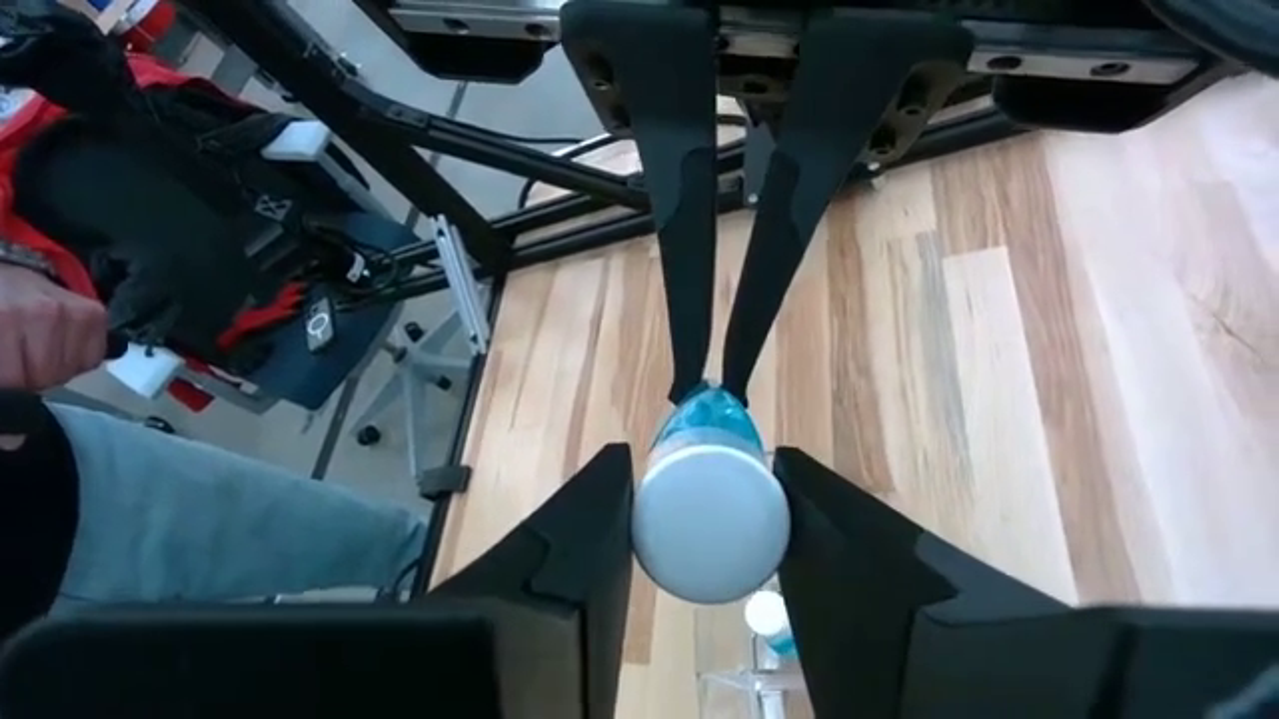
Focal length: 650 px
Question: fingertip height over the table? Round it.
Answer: approx. 0.34m

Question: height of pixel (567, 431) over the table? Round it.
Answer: approx. 0.00m

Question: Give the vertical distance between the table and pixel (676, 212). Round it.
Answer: approx. 0.35m

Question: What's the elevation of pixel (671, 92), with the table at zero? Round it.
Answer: approx. 0.37m

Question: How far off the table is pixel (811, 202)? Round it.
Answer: approx. 0.34m

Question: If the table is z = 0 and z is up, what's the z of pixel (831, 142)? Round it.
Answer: approx. 0.35m

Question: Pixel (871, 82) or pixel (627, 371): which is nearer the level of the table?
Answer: pixel (627, 371)

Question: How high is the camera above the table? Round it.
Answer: approx. 0.44m

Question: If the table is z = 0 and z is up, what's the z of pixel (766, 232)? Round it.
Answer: approx. 0.35m

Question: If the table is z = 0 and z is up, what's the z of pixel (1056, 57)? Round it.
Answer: approx. 0.33m

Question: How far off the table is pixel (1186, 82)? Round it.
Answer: approx. 0.31m

